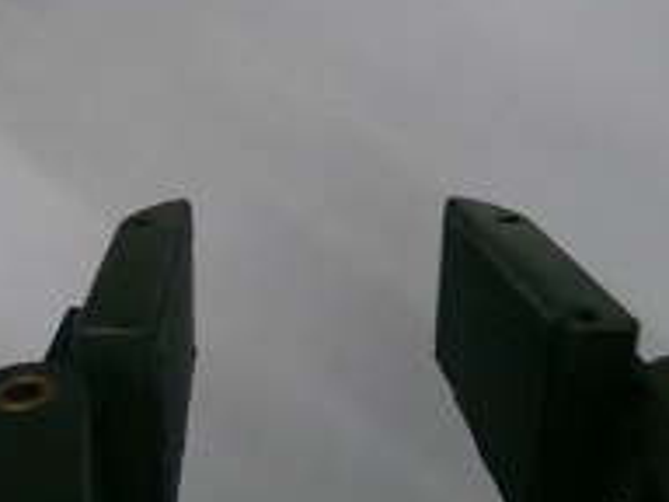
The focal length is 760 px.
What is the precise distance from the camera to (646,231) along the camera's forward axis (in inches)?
6.99

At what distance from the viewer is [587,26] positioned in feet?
0.61

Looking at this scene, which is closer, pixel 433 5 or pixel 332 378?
pixel 332 378

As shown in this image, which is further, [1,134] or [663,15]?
[663,15]

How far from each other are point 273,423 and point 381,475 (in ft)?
0.08

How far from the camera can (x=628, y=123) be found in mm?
183

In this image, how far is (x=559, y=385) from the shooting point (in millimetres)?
76

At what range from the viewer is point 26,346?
15.8 cm

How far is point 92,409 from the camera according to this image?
0.232 ft

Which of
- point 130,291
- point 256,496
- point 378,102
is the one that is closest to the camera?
point 130,291

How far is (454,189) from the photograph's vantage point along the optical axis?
0.574 ft

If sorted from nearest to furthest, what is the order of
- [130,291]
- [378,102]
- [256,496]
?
1. [130,291]
2. [256,496]
3. [378,102]

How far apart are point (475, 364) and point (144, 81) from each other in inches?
4.46

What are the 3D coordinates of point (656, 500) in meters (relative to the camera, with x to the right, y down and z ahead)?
(0.028, 0.022, 0.072)

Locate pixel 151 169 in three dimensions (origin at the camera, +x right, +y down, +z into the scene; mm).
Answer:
(-42, -19, 168)

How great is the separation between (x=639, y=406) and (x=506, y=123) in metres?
0.12

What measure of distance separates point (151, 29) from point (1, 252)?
0.206 ft

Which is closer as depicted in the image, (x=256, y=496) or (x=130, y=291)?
(x=130, y=291)

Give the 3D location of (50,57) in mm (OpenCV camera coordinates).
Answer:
(-67, -46, 171)

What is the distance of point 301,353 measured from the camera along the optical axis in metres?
0.16

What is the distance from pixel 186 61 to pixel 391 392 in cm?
8.9

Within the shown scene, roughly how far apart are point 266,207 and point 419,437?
5.9 centimetres

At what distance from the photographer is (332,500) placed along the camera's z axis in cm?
15.9
